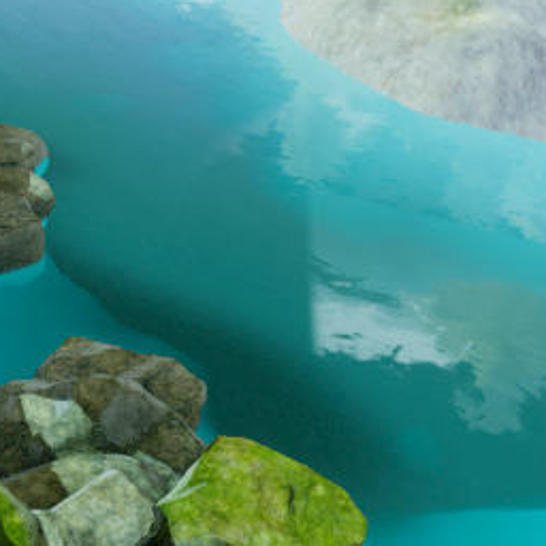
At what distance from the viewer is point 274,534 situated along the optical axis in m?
13.2

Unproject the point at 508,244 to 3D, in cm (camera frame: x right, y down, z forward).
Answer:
(1195, -151, 3932)

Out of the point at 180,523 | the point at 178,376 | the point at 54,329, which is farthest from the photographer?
the point at 54,329

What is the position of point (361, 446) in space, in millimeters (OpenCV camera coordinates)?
(3128, 6670, 27267)

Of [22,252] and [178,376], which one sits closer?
[178,376]

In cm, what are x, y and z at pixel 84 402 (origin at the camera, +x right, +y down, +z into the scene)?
(-442, 299, 1524)

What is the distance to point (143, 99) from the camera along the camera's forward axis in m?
45.1

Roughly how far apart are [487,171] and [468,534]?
2479 centimetres

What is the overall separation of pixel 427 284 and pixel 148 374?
2282cm

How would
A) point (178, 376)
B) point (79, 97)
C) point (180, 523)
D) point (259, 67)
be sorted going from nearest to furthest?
1. point (180, 523)
2. point (178, 376)
3. point (79, 97)
4. point (259, 67)

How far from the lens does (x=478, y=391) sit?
35.5m

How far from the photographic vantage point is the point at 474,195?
1580 inches

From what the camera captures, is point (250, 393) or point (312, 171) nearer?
point (250, 393)

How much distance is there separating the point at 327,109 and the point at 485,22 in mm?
10760

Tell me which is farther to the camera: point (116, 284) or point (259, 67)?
point (259, 67)

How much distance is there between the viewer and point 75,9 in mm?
57787

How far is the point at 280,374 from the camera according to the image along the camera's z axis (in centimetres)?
3124

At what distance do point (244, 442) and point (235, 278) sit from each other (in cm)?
2310

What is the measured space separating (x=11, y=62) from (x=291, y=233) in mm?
28340

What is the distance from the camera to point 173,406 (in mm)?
17636

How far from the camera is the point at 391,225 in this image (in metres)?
39.2

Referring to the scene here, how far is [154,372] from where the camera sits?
1827cm

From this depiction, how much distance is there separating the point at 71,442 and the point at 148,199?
27620 mm
